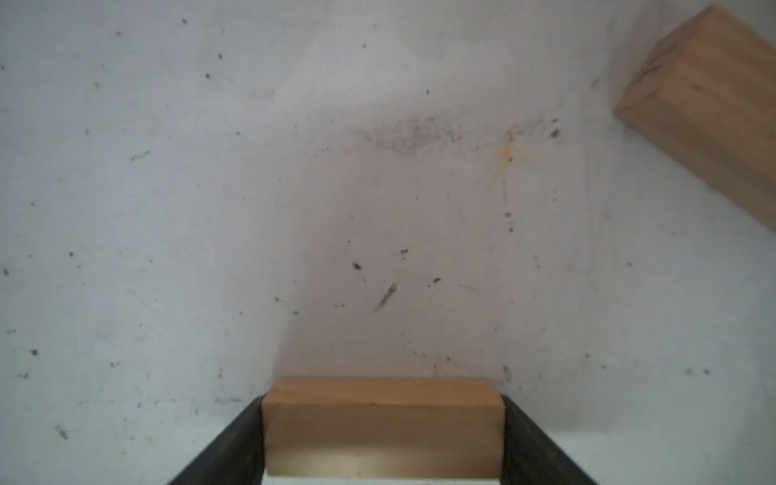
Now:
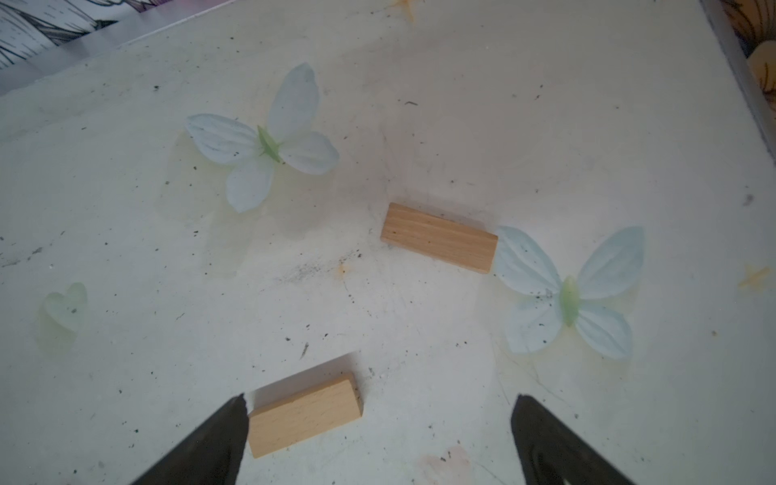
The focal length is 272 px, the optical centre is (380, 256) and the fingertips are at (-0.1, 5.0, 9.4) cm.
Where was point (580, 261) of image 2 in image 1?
out of view
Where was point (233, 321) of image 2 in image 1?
[250, 197]
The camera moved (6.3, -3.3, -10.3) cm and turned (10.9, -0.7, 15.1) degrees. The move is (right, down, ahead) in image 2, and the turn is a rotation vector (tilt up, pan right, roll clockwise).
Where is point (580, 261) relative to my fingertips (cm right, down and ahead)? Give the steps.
In image 1: out of view, so can't triangulate
Depth by eye: about 19.0 cm
Right of the camera = (x - centre x) * depth / focal length = (580 - 380) * 19.0 / 272 = 14.0 cm
Down from the camera = (y - centre y) * depth / focal length = (261 - 256) * 19.0 / 272 = 0.3 cm
Offset = (right, down, depth) - fingertips = (14.0, 0.3, 19.0) - (-0.1, 5.0, 9.4) = (14.1, -4.7, 9.6) cm
If I closed now, would that point be between the fingertips? no
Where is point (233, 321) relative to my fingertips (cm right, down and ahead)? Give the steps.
In image 1: (250, 197)
Lens distortion: small, but non-square pixels can throw off triangulation
Depth by eye: about 19.7 cm
Right of the camera: about -10.7 cm
Down from the camera: about 4.4 cm
Offset = (right, down, depth) - fingertips = (-10.7, 4.4, 19.7) - (-0.1, 5.0, 9.4) = (-10.6, -0.6, 10.3) cm
If I closed now, would that point be between the fingertips? no
